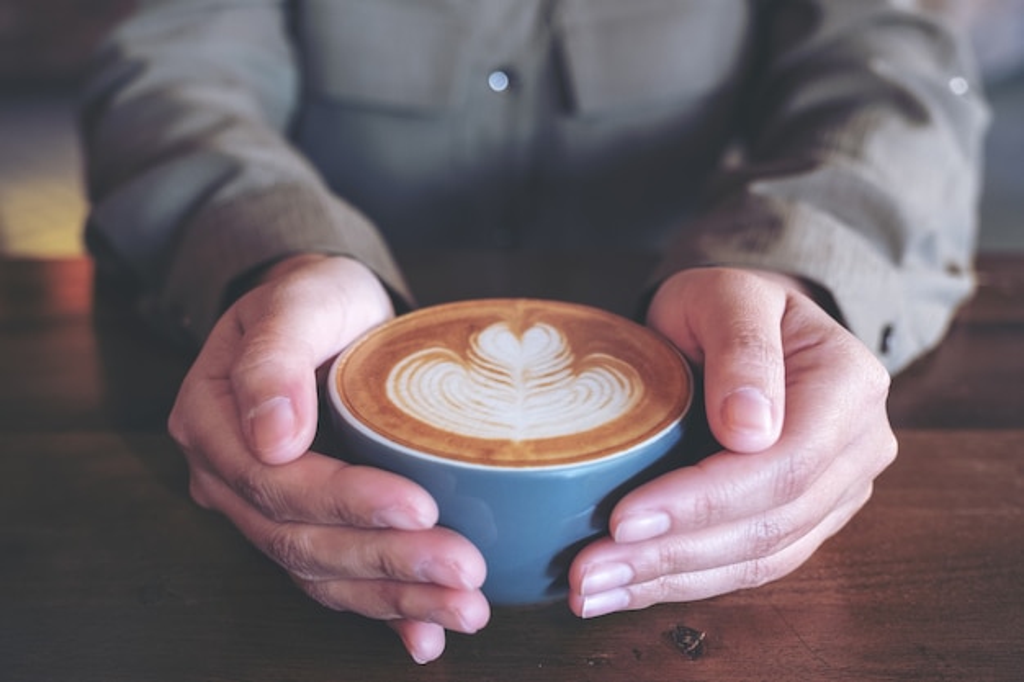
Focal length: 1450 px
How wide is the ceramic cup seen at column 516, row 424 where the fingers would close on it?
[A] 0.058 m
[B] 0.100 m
[B] 0.100 m

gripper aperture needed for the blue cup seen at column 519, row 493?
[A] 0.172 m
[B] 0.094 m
[B] 0.094 m

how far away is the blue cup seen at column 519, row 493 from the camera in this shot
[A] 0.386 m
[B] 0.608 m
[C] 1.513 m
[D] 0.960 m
[A] 0.386 m

